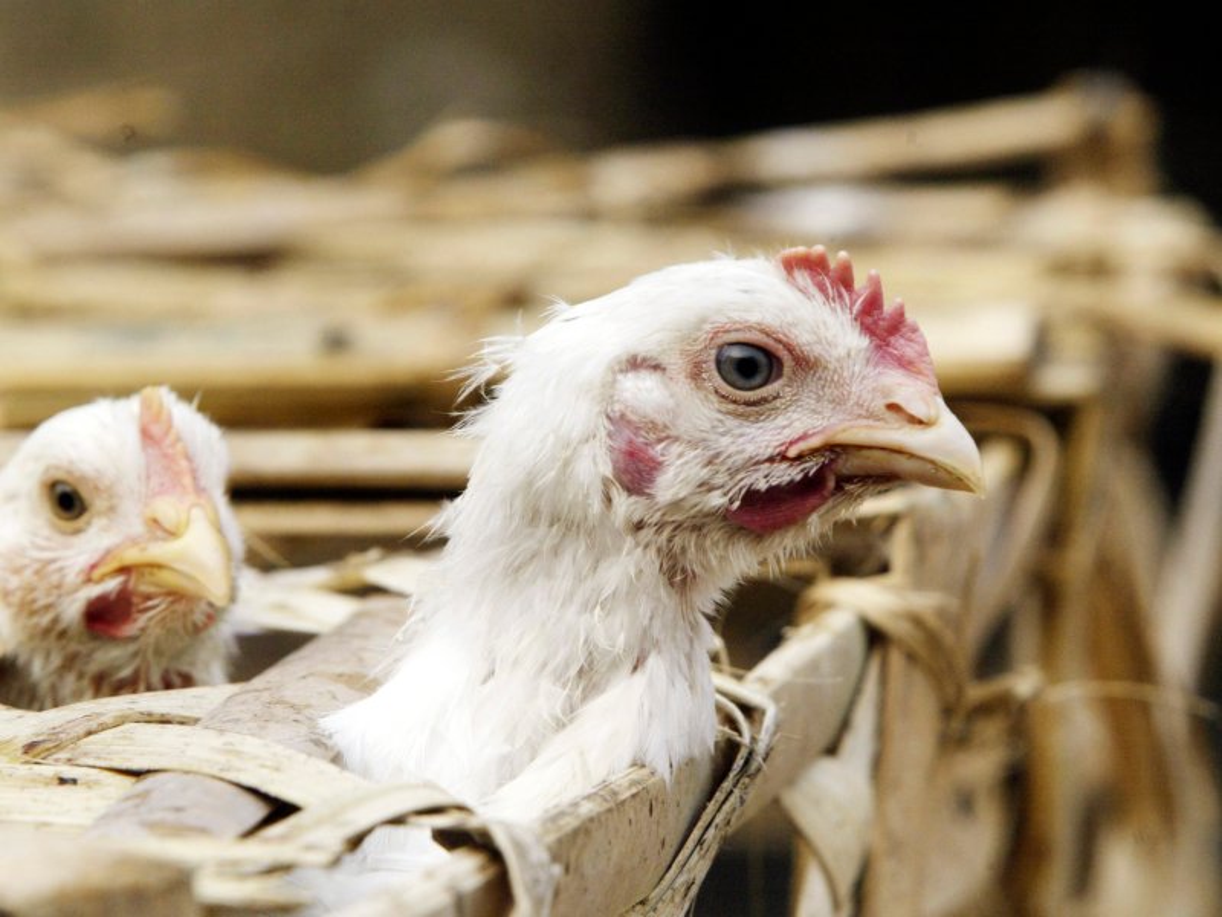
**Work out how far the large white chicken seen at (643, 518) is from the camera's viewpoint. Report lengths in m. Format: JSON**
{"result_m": 0.368}

